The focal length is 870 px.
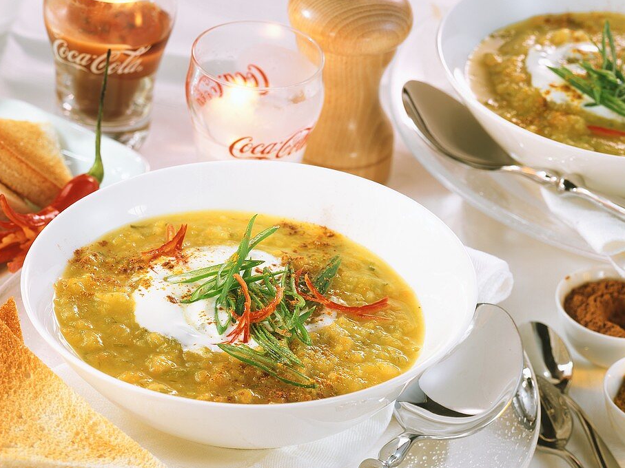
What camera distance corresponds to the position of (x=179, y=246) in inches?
86.0

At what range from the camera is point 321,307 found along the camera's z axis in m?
2.04

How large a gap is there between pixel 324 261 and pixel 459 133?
40.6 inches

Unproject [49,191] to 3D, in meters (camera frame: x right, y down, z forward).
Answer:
(-0.84, -0.14, 2.78)

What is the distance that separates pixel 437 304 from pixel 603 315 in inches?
26.1

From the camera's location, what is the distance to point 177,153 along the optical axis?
3272 millimetres

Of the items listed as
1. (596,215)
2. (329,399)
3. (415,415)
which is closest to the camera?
(329,399)

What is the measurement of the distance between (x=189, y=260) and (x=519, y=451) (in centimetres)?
90

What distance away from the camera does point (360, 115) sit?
3.06 meters

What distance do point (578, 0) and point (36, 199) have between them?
231cm

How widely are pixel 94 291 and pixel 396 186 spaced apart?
1.49m

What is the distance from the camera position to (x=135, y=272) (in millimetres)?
2081

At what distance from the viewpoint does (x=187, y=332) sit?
1915 millimetres

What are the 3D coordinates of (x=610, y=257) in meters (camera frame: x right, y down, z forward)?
(0.86, 0.07, 2.50)

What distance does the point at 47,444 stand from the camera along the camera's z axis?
175 centimetres

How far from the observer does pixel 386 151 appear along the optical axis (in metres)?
3.15

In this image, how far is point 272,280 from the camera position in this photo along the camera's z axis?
205 cm

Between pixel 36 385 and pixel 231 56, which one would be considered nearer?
pixel 36 385

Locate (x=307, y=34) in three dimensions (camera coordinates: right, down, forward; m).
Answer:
(-0.02, -0.66, 2.87)

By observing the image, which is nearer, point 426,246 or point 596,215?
point 426,246

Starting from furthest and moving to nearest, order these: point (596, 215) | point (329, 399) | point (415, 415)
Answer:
point (596, 215), point (415, 415), point (329, 399)

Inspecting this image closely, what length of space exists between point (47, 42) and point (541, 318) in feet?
7.72
